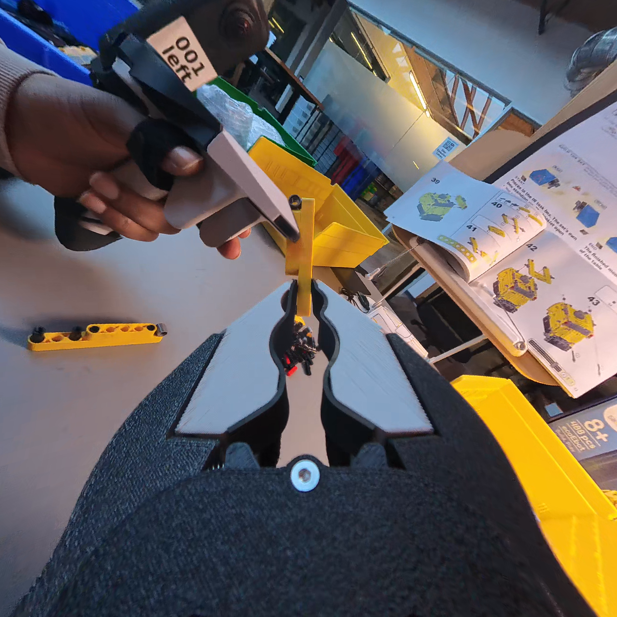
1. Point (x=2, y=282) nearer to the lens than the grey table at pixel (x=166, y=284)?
Yes
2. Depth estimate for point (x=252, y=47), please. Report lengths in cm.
Roughly 18.9 centimetres
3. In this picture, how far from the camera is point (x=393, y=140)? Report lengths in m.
Roughly 4.125 metres
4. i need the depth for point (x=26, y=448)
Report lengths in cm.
Roughly 12.5 centimetres
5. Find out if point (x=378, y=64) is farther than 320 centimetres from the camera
Yes
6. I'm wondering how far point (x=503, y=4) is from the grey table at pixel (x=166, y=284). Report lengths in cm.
Roughly 533.6 centimetres
